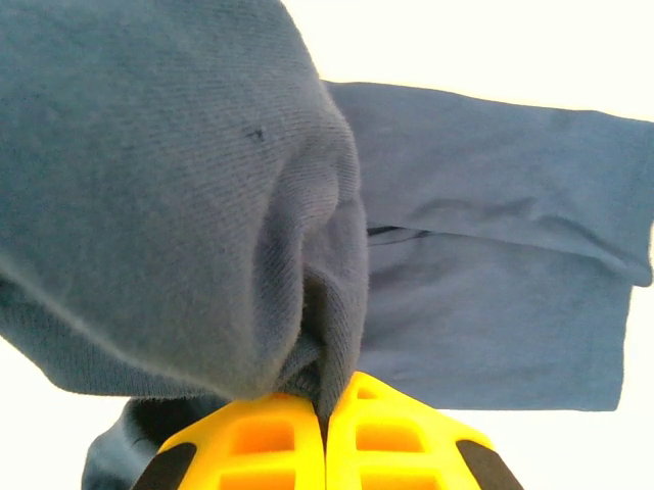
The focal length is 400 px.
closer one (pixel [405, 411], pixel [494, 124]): Pixel [405, 411]
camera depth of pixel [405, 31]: 23.2 cm
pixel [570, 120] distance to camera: 24.8 cm
